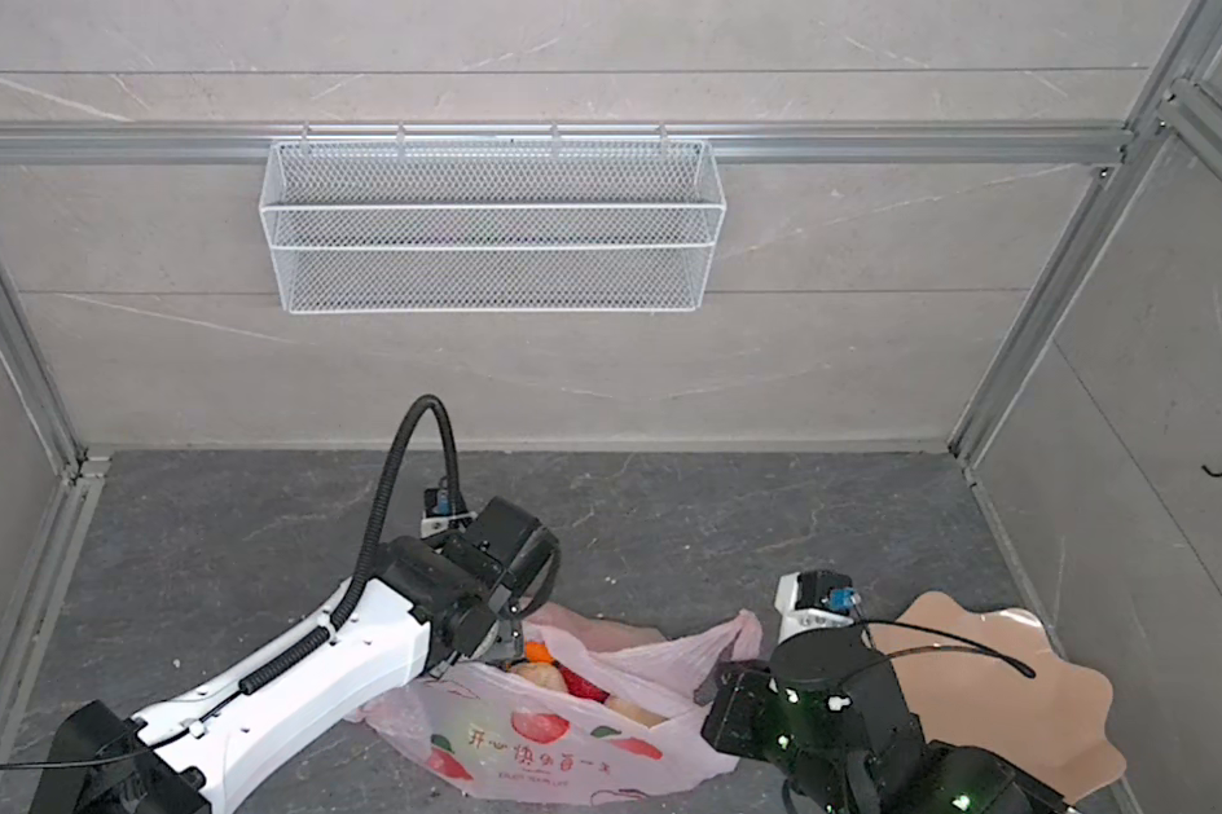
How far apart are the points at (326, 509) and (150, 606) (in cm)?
23.5
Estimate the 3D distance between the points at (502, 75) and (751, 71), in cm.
23.6
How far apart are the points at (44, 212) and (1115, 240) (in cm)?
114.5
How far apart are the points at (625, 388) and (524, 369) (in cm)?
13.1
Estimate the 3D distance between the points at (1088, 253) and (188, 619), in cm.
106.7
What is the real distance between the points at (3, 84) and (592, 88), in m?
0.568
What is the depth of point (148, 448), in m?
1.257
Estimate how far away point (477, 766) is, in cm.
89.2
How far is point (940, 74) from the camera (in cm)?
90.6
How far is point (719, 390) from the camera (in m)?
1.202
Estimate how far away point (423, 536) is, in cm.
114.0
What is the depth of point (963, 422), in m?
1.240
